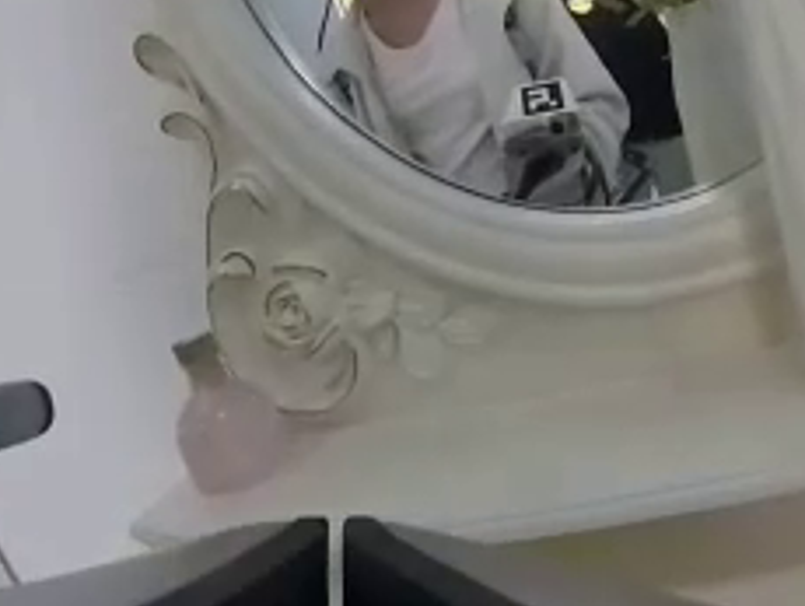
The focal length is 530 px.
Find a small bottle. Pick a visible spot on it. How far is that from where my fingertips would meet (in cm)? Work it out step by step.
Where the fingertips would meet: at (310, 522), depth ≈ 10.7 cm
Small bottle: at (236, 436), depth ≈ 34.9 cm
Forward = object depth - fingertip depth = 34.9 - 10.7 = 24.2 cm
Right of the fingertips ≈ -6.6 cm
Down from the fingertips ≈ 5.8 cm
Straight-line distance = sqrt(forward^2 + right^2 + down^2) = sqrt(24.2^2 + (-6.6)^2 + 5.8^2) = 25.7 cm
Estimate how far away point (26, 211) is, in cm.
51.8
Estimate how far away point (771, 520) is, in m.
0.239
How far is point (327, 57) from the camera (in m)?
0.339
